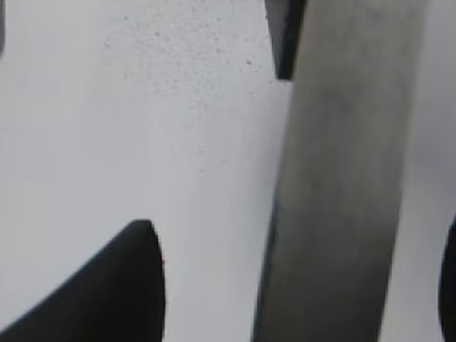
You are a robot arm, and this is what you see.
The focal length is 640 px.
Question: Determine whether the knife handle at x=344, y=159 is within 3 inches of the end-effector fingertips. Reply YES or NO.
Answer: YES

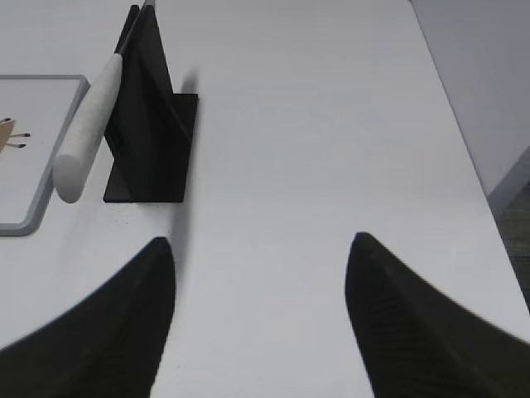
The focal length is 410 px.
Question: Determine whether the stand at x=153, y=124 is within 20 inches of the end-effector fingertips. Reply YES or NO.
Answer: YES

